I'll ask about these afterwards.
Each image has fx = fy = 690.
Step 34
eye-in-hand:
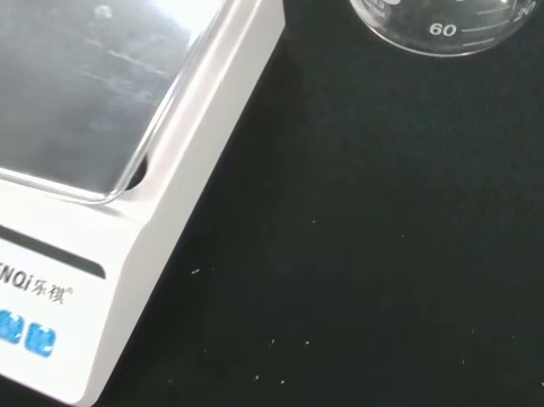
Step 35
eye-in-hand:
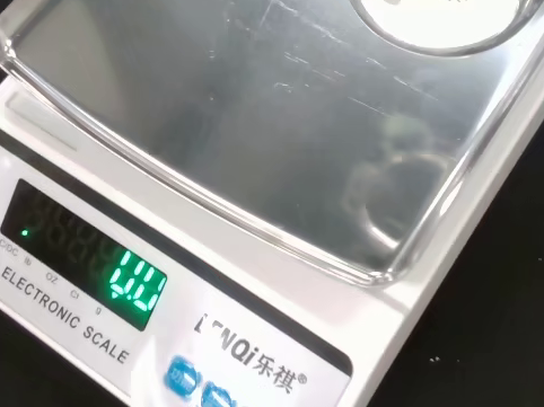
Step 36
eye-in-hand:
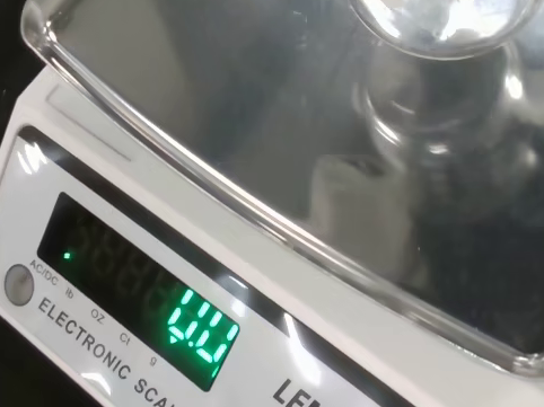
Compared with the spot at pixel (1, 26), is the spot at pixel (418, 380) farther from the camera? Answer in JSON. {"value": false}
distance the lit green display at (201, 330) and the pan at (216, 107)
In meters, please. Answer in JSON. {"value_m": 0.067}
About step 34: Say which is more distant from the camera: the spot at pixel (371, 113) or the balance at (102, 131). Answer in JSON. {"value": "spot at pixel (371, 113)"}
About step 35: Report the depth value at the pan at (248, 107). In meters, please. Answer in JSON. {"value_m": 0.250}
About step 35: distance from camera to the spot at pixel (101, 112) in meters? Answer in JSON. {"value_m": 0.255}
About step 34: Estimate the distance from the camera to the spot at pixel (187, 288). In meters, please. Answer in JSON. {"value_m": 0.355}
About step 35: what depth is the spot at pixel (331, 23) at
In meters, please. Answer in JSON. {"value_m": 0.258}
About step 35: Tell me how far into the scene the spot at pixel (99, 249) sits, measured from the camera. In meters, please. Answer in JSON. {"value_m": 0.269}
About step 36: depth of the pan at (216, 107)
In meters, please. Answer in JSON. {"value_m": 0.196}
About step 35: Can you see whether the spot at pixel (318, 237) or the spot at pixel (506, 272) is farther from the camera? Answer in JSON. {"value": "spot at pixel (506, 272)"}
